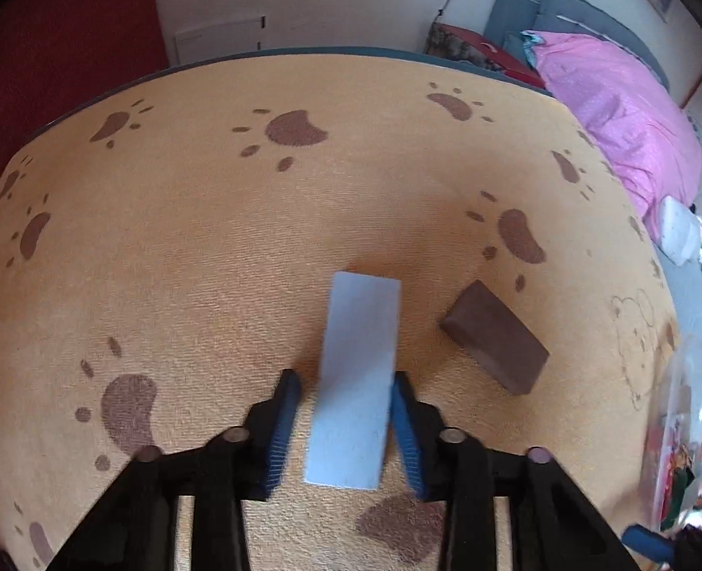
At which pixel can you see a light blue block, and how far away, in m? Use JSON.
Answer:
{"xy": [358, 384], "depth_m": 0.115}

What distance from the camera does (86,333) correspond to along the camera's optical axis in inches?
4.49

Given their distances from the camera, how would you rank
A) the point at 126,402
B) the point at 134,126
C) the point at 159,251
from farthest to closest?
the point at 134,126, the point at 159,251, the point at 126,402

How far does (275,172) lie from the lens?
0.540 ft

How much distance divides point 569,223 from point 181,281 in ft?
0.898

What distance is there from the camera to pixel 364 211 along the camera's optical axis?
0.529 feet

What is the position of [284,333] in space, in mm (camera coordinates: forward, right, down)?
(132, -30, 21)

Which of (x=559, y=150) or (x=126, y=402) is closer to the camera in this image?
(x=126, y=402)

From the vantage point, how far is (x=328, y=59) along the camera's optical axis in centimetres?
23.0

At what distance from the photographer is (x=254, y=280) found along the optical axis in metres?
0.139

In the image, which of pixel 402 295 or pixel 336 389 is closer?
pixel 336 389

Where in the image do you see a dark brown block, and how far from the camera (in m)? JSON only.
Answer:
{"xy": [495, 342], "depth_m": 0.130}

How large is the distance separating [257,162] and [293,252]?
6.8 cm

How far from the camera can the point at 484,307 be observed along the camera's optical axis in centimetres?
13.6

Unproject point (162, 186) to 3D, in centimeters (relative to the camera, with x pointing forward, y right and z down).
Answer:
(15.3, -11.6, -6.3)

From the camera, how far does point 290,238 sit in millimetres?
149

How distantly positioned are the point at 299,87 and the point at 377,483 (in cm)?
26.4

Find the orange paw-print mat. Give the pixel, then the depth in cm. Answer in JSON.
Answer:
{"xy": [195, 286], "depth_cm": 13.3}

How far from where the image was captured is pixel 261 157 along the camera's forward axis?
16.8 cm
